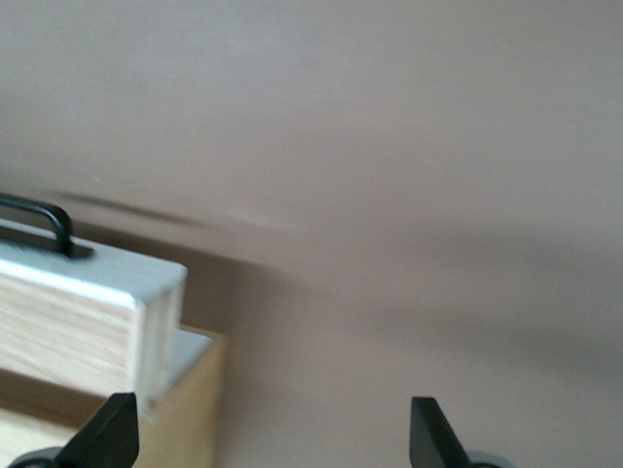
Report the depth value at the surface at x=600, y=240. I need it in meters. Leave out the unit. 0.420
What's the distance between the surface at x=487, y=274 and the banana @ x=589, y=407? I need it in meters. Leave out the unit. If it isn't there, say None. None
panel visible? yes
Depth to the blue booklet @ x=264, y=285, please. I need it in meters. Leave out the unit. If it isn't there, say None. None
